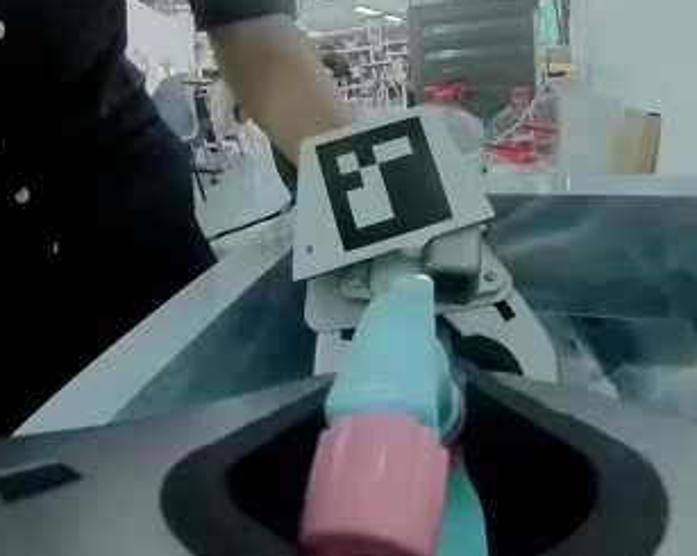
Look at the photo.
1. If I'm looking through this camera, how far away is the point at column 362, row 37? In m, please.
4.582 meters, roughly.
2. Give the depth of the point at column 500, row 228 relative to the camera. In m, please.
The depth is 0.287 meters.
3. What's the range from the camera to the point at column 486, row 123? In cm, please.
Depth: 107.6 centimeters.
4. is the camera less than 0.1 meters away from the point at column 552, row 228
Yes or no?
No.
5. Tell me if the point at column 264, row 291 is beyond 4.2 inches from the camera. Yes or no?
Yes.
